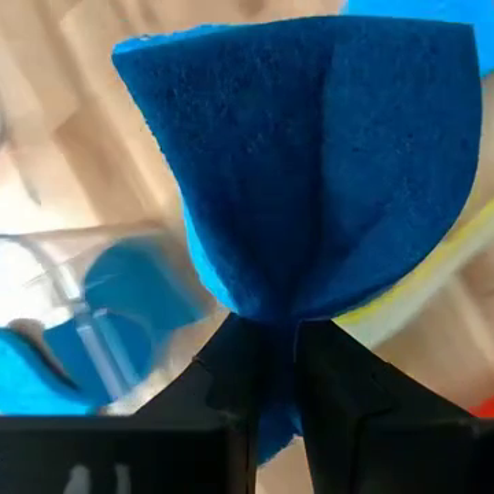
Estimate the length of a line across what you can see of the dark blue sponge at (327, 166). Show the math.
Real size ≈ 6.1 cm
Edge pixels: (178, 179), (476, 154)
Size in pixels = √((476 − 178)² + (179 − 154)²) = 299 px
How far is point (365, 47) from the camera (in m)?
0.083
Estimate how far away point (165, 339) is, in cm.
27.1
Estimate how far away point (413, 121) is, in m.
0.087
